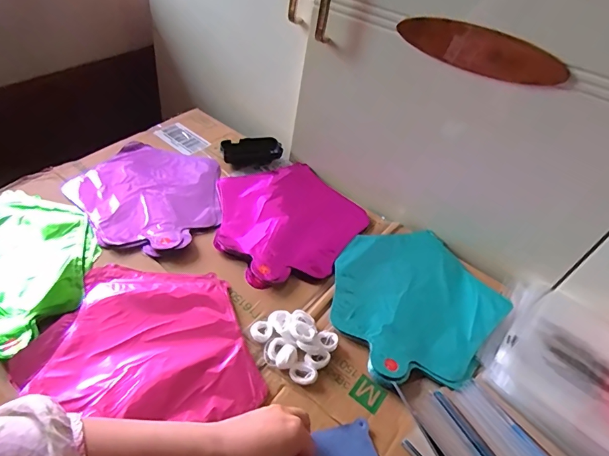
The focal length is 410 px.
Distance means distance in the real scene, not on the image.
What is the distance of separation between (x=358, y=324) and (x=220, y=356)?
6.94 inches

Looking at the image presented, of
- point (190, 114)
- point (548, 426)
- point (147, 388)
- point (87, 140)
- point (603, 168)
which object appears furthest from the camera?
point (87, 140)

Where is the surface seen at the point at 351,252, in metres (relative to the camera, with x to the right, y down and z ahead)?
(0.067, 0.035, 0.615)

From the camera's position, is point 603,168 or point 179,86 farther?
point 179,86

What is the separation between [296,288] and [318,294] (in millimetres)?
32

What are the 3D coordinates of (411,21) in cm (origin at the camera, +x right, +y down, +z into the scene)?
(13.4, -26.5, 53.7)

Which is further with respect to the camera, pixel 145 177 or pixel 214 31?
pixel 214 31

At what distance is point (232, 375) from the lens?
452 millimetres

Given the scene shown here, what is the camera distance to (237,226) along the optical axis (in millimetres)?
612

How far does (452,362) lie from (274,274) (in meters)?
0.239

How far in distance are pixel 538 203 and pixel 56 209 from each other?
73.5cm

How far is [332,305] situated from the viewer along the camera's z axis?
1.788 feet

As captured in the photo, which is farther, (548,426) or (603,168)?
(603,168)

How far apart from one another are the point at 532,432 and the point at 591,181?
377 millimetres

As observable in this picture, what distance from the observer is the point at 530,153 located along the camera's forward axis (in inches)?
26.05

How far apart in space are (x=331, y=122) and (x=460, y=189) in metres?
0.232

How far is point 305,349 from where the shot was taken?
18.94 inches

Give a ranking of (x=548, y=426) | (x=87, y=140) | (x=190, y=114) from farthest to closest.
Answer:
(x=87, y=140), (x=190, y=114), (x=548, y=426)

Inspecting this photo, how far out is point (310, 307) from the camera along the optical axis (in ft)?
1.784

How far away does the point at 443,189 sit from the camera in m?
0.686

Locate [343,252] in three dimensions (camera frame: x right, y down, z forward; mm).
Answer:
(55, 35, 612)

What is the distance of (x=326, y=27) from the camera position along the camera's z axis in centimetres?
58.4

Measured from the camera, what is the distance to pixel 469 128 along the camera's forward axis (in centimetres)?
65.9
